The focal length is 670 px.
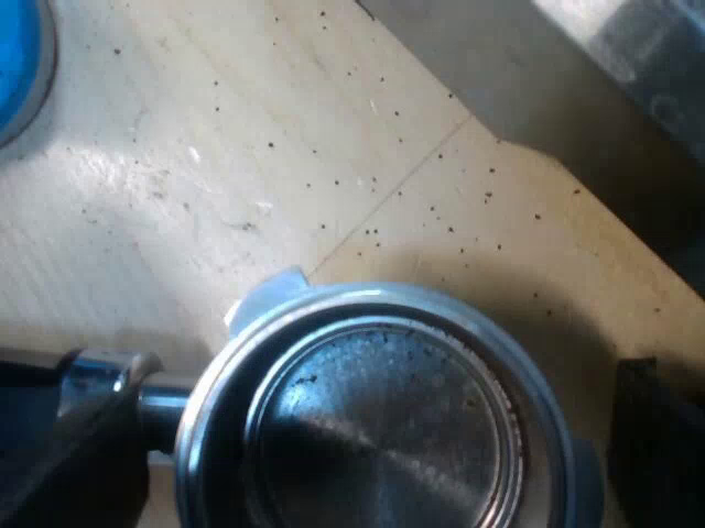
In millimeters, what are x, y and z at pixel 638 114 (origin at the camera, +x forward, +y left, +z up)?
(89, -36, 21)

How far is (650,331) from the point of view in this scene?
128mm

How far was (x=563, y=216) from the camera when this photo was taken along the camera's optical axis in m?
0.131

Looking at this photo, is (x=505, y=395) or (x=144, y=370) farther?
(x=144, y=370)

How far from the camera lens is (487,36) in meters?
0.103

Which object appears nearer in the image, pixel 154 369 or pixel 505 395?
pixel 505 395

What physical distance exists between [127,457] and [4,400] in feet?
0.144

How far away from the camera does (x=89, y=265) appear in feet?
0.479

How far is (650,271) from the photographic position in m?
0.128

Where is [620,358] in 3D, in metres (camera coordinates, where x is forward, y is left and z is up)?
(0.129, -0.049, -0.016)

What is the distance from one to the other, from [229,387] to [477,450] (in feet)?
0.137

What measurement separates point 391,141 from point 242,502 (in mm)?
74

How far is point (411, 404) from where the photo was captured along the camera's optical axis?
0.354ft

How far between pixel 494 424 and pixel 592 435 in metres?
0.032

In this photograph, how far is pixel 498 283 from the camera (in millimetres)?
133

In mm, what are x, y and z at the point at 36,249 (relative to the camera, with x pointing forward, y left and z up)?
(148, 71, 6)

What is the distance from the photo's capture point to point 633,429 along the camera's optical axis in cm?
10.4

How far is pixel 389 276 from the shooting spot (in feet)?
0.447

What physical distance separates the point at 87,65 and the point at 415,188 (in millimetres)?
76

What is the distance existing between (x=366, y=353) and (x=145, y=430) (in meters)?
0.036

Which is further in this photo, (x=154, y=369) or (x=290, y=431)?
(x=154, y=369)
